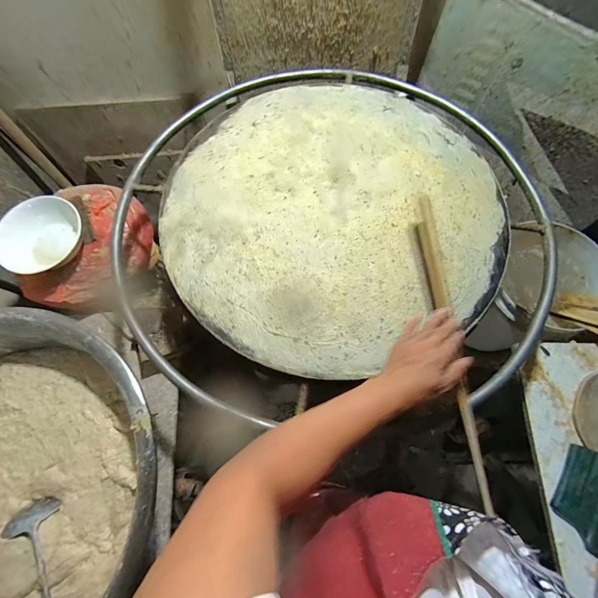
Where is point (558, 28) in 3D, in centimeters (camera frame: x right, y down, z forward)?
(53.7, -55.8, 64.1)

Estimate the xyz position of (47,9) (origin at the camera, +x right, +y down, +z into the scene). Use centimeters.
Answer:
(-57.7, -66.4, 73.0)

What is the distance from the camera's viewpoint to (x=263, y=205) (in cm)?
58.4

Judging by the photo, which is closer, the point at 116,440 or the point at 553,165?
the point at 116,440

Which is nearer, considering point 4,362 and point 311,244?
point 311,244

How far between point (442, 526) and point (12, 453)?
73.8cm

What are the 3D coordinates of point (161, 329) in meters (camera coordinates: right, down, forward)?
(-0.301, 0.067, 0.679)

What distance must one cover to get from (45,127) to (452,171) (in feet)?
3.80

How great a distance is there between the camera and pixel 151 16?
0.74 m

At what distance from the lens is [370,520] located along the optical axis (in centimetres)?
22.5

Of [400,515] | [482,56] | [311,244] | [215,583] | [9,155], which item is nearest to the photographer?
[215,583]

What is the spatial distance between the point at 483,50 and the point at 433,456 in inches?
49.75

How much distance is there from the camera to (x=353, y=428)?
0.34 metres

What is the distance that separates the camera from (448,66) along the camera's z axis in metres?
0.81

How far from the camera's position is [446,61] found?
0.81 metres

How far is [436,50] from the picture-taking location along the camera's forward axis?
809mm

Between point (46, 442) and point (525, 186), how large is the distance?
106.6 centimetres

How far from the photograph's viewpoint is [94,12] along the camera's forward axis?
0.74 metres

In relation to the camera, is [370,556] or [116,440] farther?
[116,440]

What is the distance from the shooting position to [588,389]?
616mm

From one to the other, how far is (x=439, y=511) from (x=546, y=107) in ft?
3.01

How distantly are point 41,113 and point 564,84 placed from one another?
134.4cm

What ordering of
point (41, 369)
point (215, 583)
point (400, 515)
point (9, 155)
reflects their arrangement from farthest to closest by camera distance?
point (9, 155) → point (41, 369) → point (400, 515) → point (215, 583)
